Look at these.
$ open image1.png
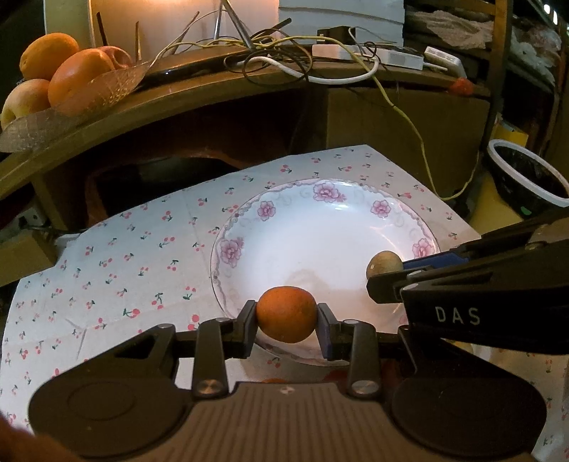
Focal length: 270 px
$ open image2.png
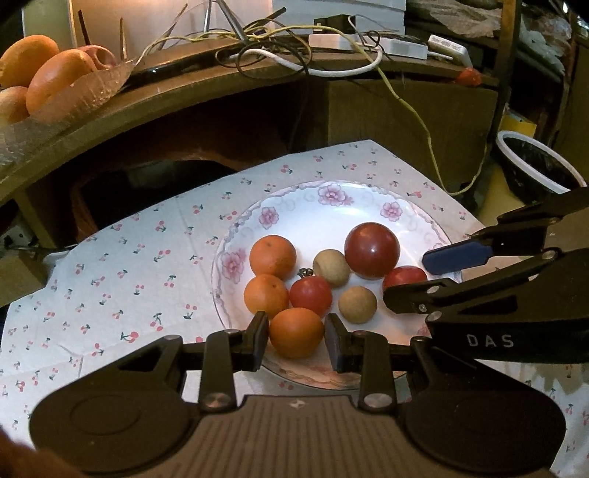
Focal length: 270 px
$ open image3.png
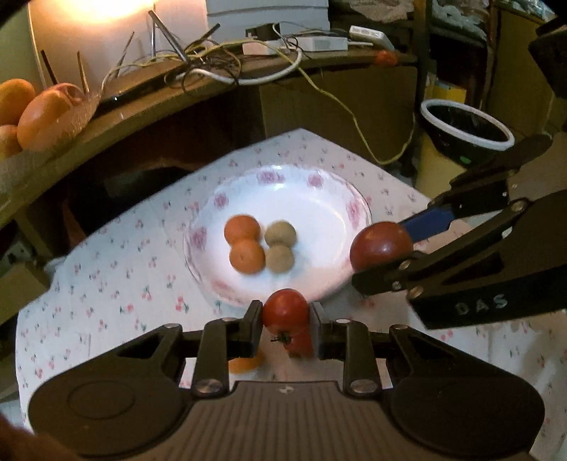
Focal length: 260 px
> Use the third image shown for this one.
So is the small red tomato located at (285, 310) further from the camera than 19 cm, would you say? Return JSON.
{"answer": false}
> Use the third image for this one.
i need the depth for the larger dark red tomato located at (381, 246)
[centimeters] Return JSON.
{"answer_cm": 14.9}
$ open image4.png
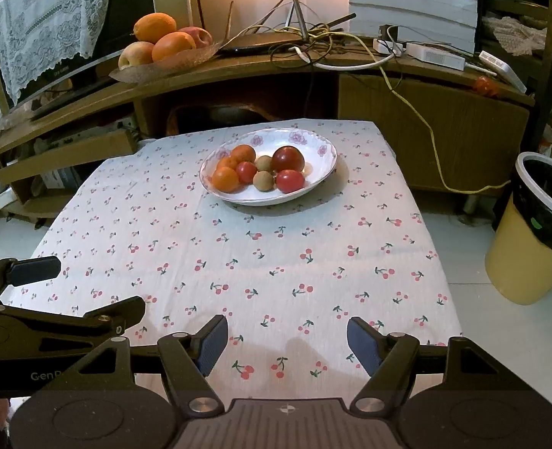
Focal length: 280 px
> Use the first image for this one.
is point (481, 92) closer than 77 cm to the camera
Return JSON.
{"answer": true}
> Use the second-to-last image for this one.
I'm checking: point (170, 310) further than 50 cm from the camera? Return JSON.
{"answer": false}
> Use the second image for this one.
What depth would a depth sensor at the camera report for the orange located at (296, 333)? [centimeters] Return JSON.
{"answer_cm": 15.1}
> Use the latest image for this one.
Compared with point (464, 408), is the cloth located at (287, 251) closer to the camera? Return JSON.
{"answer": false}
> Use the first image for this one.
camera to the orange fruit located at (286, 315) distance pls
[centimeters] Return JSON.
{"answer_cm": 13.2}
